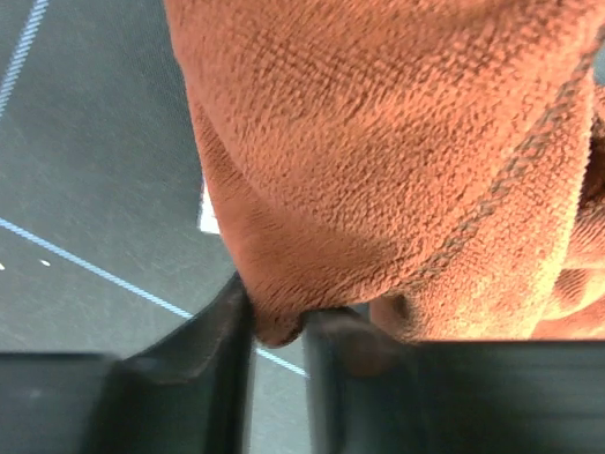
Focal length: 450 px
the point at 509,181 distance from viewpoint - 8.5cm
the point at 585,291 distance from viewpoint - 16.8cm
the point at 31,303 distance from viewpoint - 17.7cm
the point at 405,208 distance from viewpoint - 8.7cm
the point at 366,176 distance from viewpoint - 8.6cm
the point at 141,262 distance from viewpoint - 17.0cm
